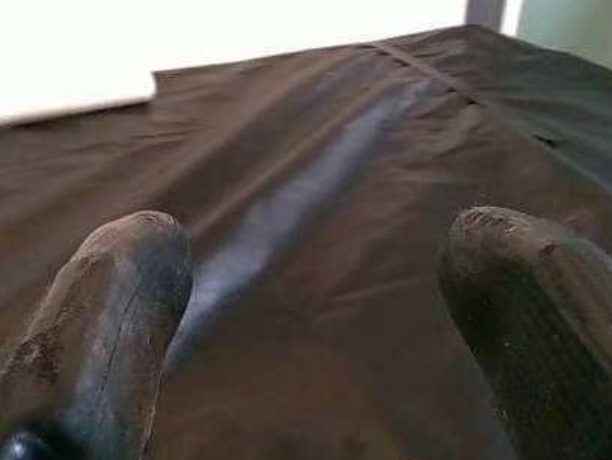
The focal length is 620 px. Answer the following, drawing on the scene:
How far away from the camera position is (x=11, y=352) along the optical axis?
6.1cm

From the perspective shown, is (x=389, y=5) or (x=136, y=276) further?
(x=389, y=5)

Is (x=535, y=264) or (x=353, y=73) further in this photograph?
(x=353, y=73)

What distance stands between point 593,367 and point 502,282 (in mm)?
19

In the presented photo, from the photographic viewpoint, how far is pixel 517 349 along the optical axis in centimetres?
7.9

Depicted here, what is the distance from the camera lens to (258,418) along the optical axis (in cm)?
22.2

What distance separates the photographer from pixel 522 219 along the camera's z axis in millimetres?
89

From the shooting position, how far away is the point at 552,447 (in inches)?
2.85

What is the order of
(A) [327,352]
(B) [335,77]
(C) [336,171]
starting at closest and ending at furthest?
1. (A) [327,352]
2. (C) [336,171]
3. (B) [335,77]

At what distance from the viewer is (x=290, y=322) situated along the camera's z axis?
268mm

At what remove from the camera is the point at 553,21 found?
3.002ft

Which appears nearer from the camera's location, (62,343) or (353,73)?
(62,343)

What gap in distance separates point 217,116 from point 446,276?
1.353 feet

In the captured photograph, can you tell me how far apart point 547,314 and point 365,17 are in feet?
2.382

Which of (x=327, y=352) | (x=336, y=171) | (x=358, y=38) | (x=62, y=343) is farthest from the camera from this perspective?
(x=358, y=38)

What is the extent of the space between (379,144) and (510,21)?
534 millimetres

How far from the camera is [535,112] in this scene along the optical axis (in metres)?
0.492

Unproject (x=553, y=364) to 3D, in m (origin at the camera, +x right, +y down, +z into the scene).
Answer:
(0.028, 0.015, 0.071)

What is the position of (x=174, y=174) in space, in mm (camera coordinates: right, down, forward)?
(-86, -37, 398)

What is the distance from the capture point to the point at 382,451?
209mm

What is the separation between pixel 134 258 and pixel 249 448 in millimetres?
151

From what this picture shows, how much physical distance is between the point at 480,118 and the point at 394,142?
8.6cm

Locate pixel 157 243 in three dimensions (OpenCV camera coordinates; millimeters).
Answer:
(-20, 2, 84)
